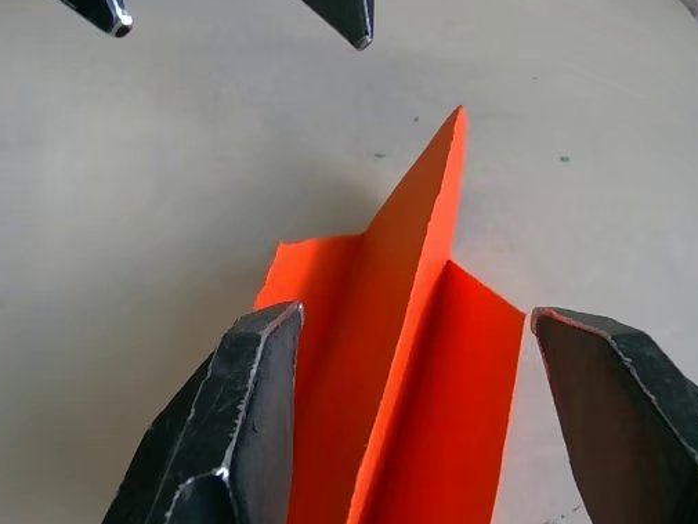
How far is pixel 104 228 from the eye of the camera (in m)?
0.159

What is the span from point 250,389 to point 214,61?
165 mm

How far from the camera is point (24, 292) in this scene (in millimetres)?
145

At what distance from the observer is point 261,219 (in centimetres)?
17.1

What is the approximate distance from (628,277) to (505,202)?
1.97 inches

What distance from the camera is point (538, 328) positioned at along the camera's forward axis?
108 millimetres

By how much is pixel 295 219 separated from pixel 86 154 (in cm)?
6.7

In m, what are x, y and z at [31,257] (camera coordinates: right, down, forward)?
(-0.085, -0.001, 0.150)

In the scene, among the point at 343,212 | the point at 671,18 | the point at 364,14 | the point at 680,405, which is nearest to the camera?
the point at 680,405

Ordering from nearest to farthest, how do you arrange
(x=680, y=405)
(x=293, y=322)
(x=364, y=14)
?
(x=680, y=405), (x=293, y=322), (x=364, y=14)

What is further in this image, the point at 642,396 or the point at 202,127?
the point at 202,127

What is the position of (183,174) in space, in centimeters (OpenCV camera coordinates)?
(-5.2, -2.7, 17.4)

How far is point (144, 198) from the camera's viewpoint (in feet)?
0.549

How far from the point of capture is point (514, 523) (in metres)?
0.124

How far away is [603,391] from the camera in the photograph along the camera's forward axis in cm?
7.5

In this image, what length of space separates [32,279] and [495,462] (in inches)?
4.89

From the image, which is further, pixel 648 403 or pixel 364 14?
pixel 364 14

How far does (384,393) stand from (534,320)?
35 millimetres

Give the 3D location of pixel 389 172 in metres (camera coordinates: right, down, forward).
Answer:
(0.015, -0.032, 0.196)

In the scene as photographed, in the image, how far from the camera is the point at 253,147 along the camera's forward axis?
18.7cm

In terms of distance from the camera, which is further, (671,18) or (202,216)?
(671,18)

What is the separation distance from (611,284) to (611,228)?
0.081ft

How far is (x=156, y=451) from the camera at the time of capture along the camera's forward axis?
0.064m
